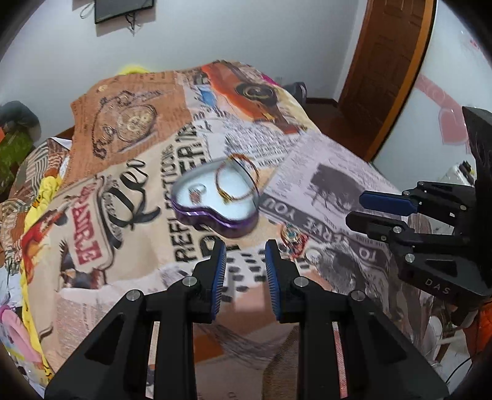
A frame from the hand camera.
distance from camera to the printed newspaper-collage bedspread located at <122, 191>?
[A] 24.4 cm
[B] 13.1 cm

A

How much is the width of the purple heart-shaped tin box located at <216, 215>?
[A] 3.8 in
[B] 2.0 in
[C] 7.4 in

A

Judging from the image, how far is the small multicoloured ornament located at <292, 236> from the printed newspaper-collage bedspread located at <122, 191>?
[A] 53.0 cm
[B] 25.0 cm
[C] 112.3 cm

B

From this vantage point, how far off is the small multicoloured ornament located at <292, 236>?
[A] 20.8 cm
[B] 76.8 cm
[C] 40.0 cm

A

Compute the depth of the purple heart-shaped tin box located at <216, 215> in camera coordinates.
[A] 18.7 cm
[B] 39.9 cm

A

